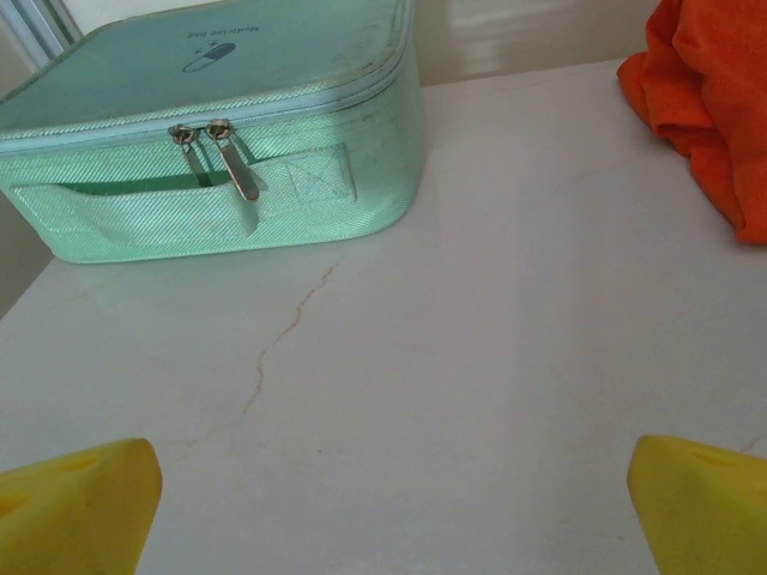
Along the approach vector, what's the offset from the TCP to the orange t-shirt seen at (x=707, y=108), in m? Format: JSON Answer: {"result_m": 0.206}
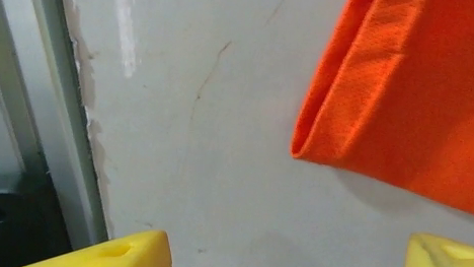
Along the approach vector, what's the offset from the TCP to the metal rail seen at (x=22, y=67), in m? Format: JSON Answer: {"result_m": 0.044}
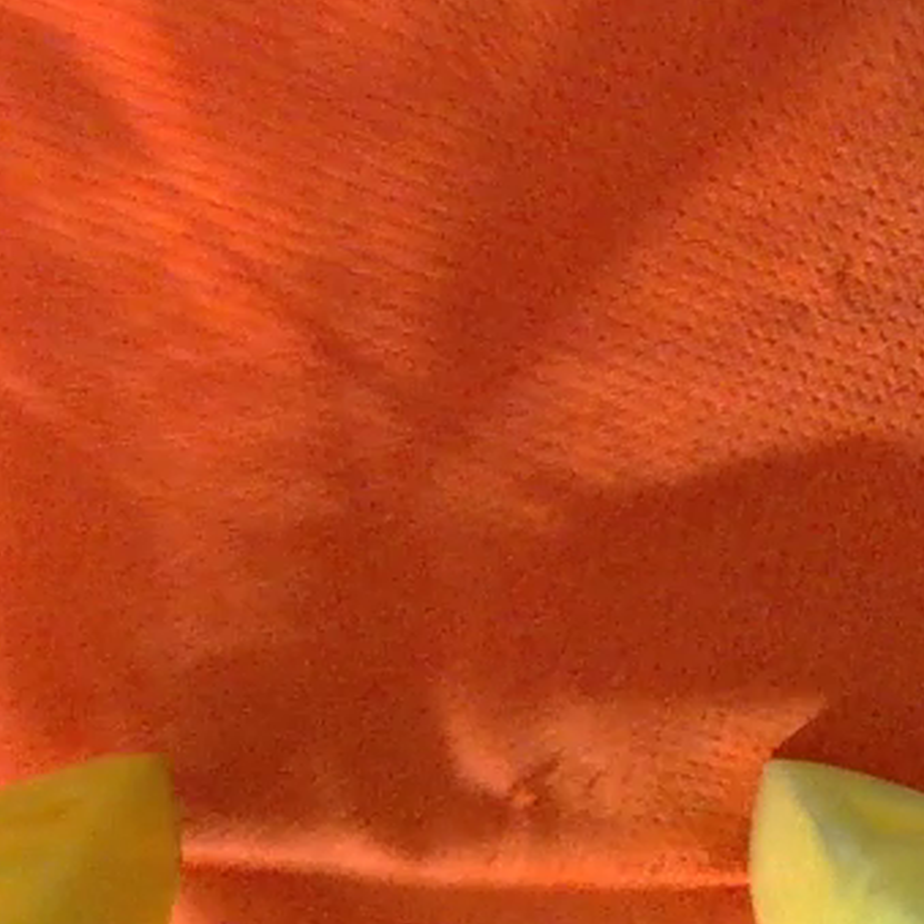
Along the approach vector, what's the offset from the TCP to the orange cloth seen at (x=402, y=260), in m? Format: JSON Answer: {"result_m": 0.014}
